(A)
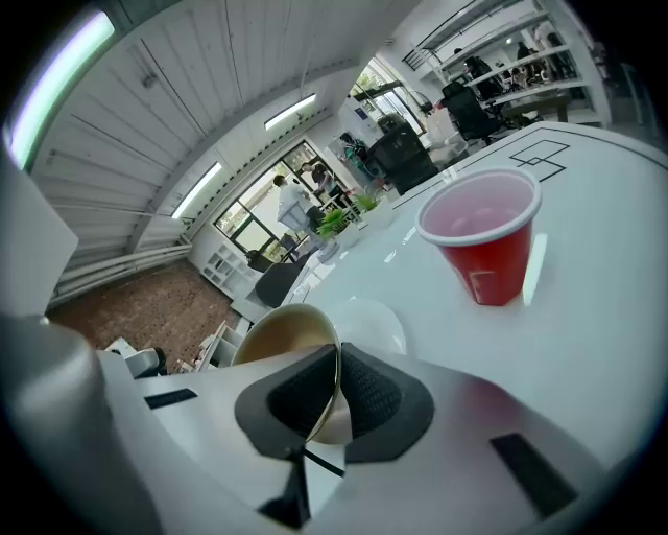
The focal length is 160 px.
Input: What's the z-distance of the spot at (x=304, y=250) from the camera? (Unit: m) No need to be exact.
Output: 3.7
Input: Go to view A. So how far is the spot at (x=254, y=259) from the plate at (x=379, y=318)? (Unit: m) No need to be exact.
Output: 2.3
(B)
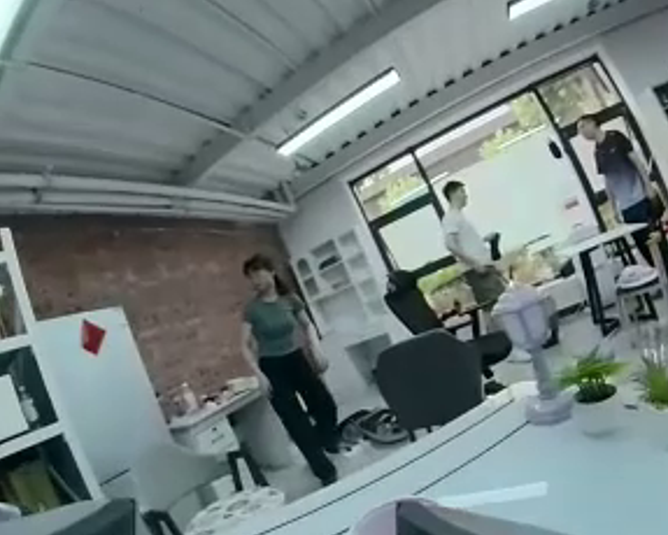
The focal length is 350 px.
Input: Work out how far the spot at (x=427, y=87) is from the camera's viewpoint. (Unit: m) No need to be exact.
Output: 4.0
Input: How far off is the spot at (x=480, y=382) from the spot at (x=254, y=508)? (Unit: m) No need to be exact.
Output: 1.0
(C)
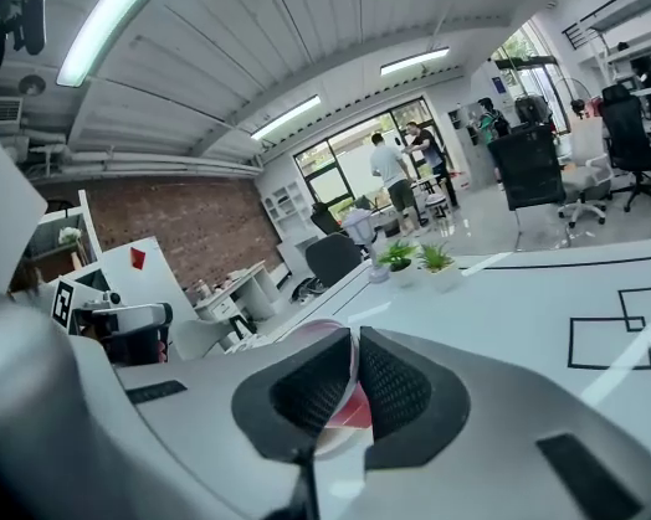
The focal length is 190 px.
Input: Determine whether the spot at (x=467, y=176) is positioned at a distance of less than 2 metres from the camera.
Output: No.
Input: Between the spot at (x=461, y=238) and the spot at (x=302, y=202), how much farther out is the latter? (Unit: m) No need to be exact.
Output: 2.2
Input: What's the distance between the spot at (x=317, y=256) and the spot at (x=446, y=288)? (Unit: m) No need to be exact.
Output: 1.2
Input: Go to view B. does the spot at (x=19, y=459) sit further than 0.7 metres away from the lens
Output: Yes.
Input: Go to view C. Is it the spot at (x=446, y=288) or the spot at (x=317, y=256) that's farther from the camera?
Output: spot at (x=317, y=256)
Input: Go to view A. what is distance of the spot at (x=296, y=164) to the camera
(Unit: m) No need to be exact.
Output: 4.0
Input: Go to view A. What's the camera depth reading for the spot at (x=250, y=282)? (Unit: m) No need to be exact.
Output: 3.7
